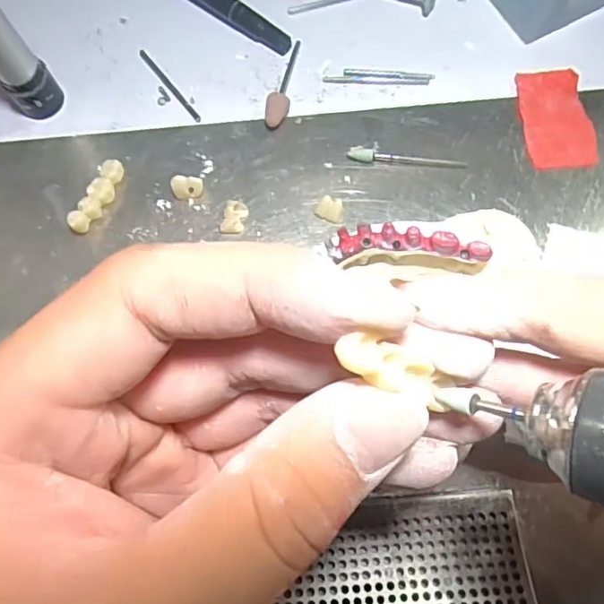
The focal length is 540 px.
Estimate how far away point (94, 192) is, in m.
0.208
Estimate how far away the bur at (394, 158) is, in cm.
21.5
